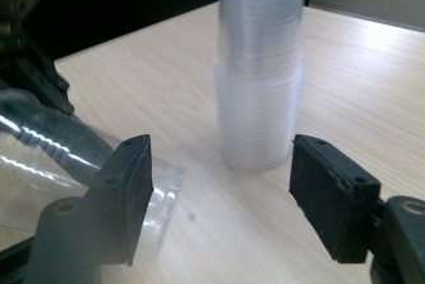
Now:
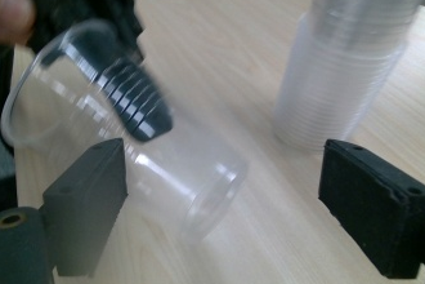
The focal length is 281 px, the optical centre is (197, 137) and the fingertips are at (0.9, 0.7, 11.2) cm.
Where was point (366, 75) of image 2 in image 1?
[282, 96]
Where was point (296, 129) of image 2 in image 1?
[241, 154]
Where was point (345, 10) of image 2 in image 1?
[245, 50]
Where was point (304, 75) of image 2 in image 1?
[232, 107]
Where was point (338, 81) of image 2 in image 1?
[259, 107]
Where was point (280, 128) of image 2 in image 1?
[227, 156]
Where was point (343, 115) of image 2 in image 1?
[277, 133]
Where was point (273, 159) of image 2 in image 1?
[225, 186]
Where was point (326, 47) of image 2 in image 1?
[241, 81]
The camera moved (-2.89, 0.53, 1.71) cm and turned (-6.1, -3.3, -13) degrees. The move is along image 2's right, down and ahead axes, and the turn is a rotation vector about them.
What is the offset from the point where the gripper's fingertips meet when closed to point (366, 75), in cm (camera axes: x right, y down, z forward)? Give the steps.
In image 1: (282, 96)
Lens distortion: small
Corrected for the turn = (282, 96) rotated by (6.1, 3.3, 13) degrees = (312, 87)
Disparity in x = 312 − 366 = -54 px
Pixels from centre = 312 − 197 = 115 px
Depth = (focal length × move right − pixels from centre × move ahead) ÷ disparity = (281 × (-2.89) − 115 × 1.71) ÷ (-54) = (-812.09 − 196.65) ÷ (-54) = -1008.74 ÷ (-54) = 18.7 cm
Right of the camera = (x − centre x) × depth ÷ focal length = (366 − 197) × 18.7 ÷ 281 = 11.2 cm
Down from the camera = (y − centre y) × depth ÷ focal length = (75 − 137) × 18.7 ÷ 281 = -4.1 cm
From the fingertips = (right, down, depth) − fingertips = (11.2, -4.1, 18.7) − (0.9, 0.7, 11.2) = (10.3, -4.8, 7.5) cm
If I closed now, would that point be between the fingertips? no
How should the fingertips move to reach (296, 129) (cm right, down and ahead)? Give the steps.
In image 1: (241, 154)
Lens distortion: small
Corrected for the turn = (241, 154) rotated by (6.1, 3.3, 13) degrees = (256, 136)
Disparity in x = 256 − 296 = -40 px
Pixels from centre = 256 − 197 = 59 px
Depth = (focal length × move right − pixels from centre × move ahead) ÷ disparity = (281 × (-2.89) − 59 × 1.71) ÷ (-40) = (-812.09 − 100.89) ÷ (-40) = -912.98 ÷ (-40) = 22.8 cm
Right of the camera = (x − centre x) × depth ÷ focal length = (296 − 197) × 22.8 ÷ 281 = 8.0 cm
Down from the camera = (y − centre y) × depth ÷ focal length = (129 − 137) × 22.8 ÷ 281 = -0.6 cm
From the fingertips = (right, down, depth) − fingertips = (8.0, -0.6, 22.8) − (0.9, 0.7, 11.2) = (7.1, -1.3, 11.6) cm
If I closed now, would that point be between the fingertips? no
